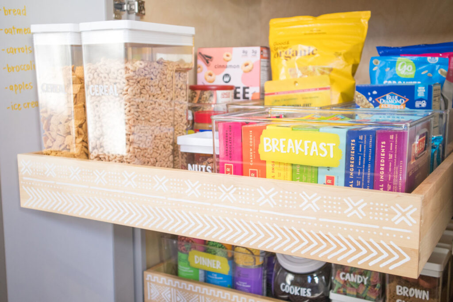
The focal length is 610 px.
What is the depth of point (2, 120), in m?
1.038
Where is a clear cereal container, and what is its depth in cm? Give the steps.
Location: (136, 89)
Edges: (136, 21), (137, 163)
Apparent span = √((137 − 136)² + (163 − 21)²) = 142 px
True span ≈ 21.3 cm
Distance = focal length × true span / apparent span = 610 × 21.3 / 142 = 91.5 cm
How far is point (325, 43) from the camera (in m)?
1.097
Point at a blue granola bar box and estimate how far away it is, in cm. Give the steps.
Location: (399, 96)
Edges: (355, 96), (439, 96)
Apparent span = 439 − 355 = 84 px
True span ≈ 13.4 cm
Distance = focal length × true span / apparent span = 610 × 13.4 / 84 = 97.3 cm
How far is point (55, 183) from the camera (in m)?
0.938
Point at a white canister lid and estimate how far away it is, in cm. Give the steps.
Location: (135, 32)
Edges: (80, 31), (194, 34)
Apparent span = √((194 − 80)² + (34 − 31)²) = 114 px
True span ≈ 16.9 cm
Distance = focal length × true span / apparent span = 610 × 16.9 / 114 = 90.4 cm
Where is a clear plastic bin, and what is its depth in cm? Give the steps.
Location: (326, 147)
Edges: (220, 142), (430, 152)
Apparent span = √((430 − 220)² + (152 − 142)²) = 210 px
True span ≈ 27.1 cm
Distance = focal length × true span / apparent span = 610 × 27.1 / 210 = 78.7 cm
